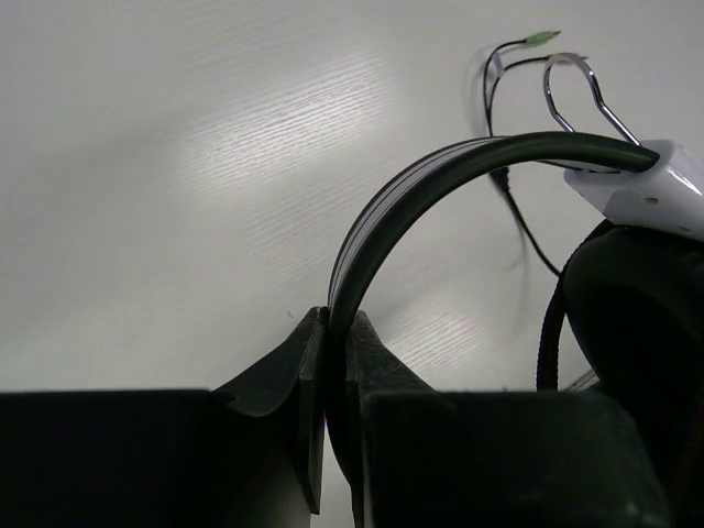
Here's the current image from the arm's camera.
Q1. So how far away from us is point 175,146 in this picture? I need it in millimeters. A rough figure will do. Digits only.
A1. 308

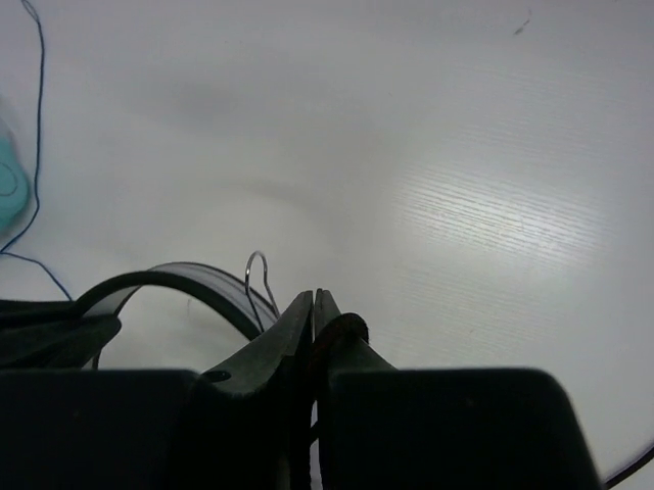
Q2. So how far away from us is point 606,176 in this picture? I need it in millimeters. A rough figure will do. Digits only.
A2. 330

